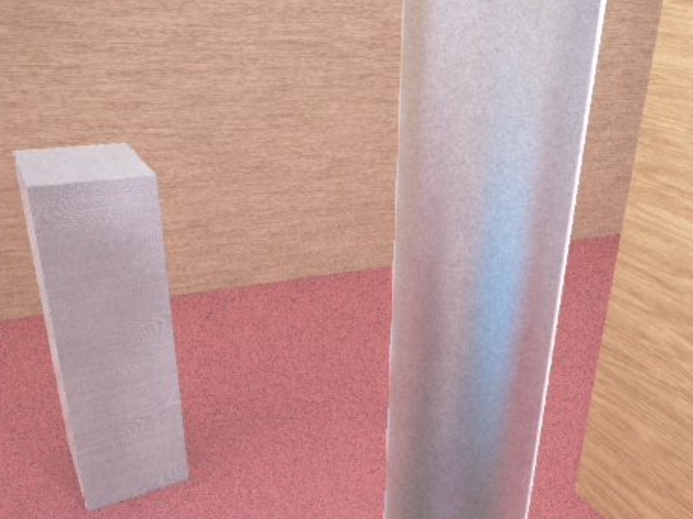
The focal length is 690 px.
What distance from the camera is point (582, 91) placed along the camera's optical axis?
25.1 centimetres

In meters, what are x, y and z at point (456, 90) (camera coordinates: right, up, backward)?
(0.040, 0.061, -0.246)

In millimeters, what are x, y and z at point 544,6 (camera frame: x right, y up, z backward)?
(67, 86, -228)

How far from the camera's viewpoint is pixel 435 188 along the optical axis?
26.5 centimetres

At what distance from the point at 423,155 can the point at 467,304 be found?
63mm

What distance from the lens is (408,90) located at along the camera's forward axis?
26.6cm

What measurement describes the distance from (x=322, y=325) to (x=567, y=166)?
2.727 m

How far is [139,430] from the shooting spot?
1.980 metres

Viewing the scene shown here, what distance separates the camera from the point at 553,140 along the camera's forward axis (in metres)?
0.249

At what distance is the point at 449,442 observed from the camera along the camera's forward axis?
30.6 centimetres

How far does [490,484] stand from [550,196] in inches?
5.60

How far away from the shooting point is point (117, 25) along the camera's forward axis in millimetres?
2741

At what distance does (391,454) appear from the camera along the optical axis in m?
0.340

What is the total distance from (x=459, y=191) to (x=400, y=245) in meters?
0.045

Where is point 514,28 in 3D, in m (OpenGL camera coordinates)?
(0.057, 0.079, -0.230)

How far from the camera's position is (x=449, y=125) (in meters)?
0.252
